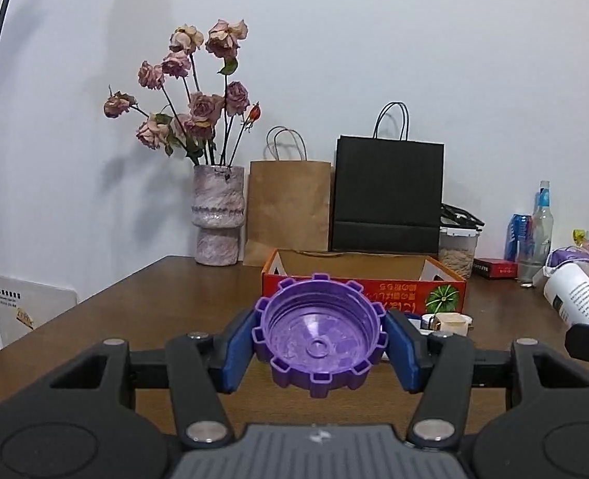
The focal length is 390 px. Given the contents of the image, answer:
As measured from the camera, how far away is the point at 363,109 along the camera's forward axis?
0.961 metres

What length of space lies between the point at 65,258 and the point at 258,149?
709 mm

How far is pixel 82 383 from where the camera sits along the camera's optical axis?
3.30 inches

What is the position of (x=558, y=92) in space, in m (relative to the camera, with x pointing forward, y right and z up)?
(0.902, 0.783, 0.434)

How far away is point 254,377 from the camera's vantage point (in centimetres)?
41.2

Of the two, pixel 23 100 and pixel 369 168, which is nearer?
pixel 369 168

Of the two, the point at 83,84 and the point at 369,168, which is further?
the point at 83,84

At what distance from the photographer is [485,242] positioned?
988mm

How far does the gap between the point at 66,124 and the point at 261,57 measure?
0.638 m

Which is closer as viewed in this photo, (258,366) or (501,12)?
(258,366)

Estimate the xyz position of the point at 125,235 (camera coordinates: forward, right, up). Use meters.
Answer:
(1.057, -0.494, 0.008)

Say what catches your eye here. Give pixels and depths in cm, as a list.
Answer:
- purple lid (322, 336): 15.1 cm

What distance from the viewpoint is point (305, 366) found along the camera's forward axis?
0.460ft

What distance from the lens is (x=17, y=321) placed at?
1.125 m

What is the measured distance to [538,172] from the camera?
0.944 metres

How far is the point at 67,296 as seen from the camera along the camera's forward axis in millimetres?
1094

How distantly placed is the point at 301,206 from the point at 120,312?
0.509 m

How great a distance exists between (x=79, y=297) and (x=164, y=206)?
0.433 m
